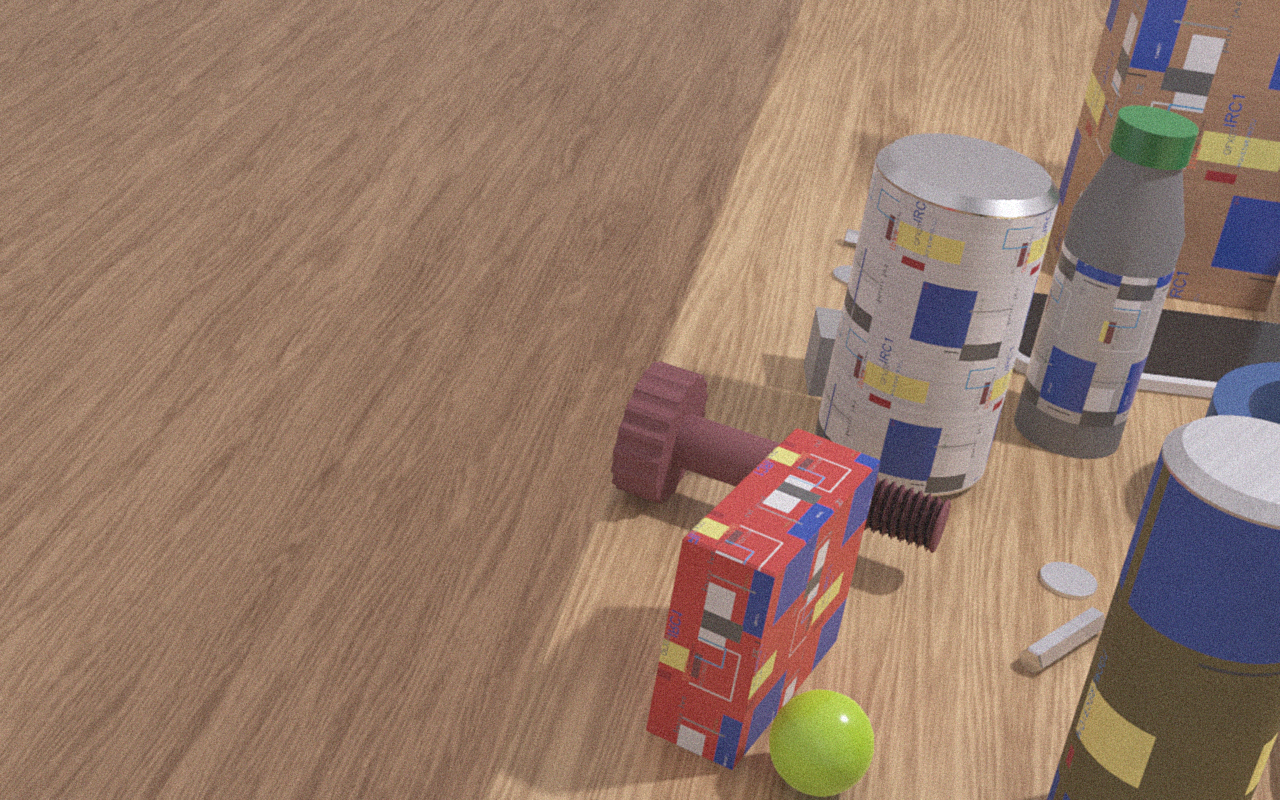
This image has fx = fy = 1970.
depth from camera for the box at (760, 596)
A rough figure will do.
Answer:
552 millimeters
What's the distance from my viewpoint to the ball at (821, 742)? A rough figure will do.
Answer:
559 millimeters
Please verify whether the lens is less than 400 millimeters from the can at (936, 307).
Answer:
no
